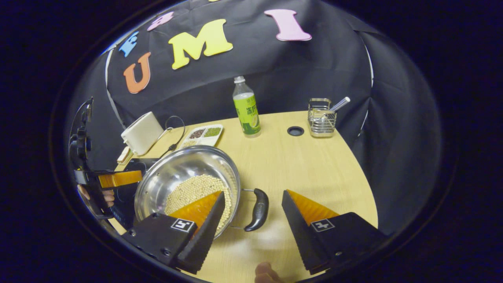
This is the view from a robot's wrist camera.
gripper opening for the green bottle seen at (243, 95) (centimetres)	6.1
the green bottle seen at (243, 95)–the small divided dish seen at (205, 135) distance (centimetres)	24.7
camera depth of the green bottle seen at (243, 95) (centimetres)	33.1
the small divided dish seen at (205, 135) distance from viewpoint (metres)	0.481
